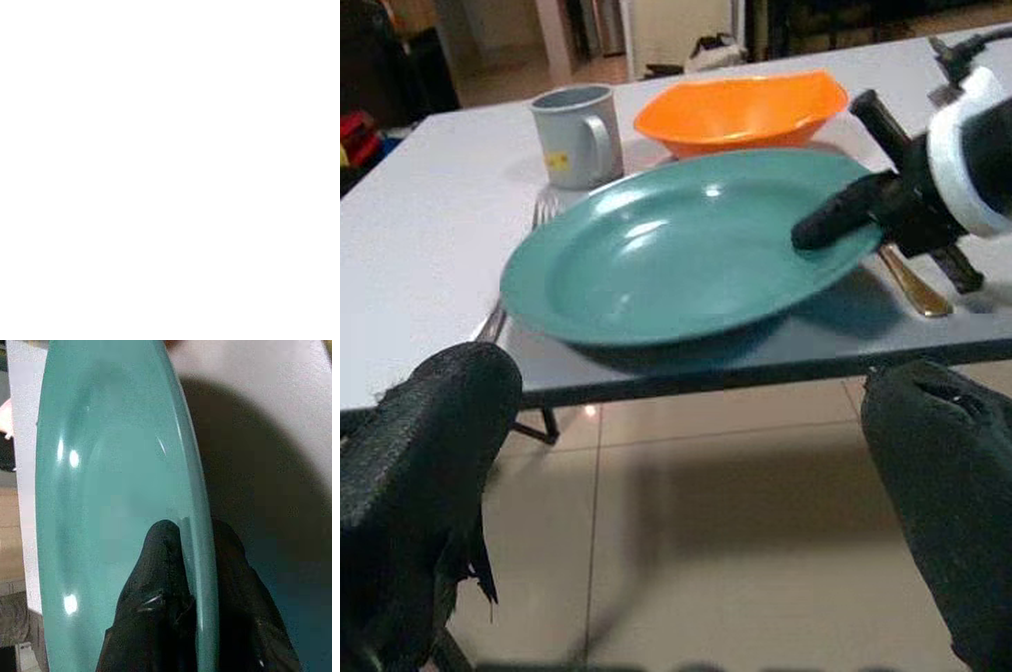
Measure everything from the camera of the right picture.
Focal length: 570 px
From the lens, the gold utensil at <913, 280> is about 353mm away.
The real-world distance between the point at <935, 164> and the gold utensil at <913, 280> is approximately 101mm.
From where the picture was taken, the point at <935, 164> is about 266mm away.
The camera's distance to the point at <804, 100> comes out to 546mm.
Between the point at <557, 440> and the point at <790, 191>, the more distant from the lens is the point at <557, 440>.
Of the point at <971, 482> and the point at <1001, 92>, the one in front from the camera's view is the point at <971, 482>.
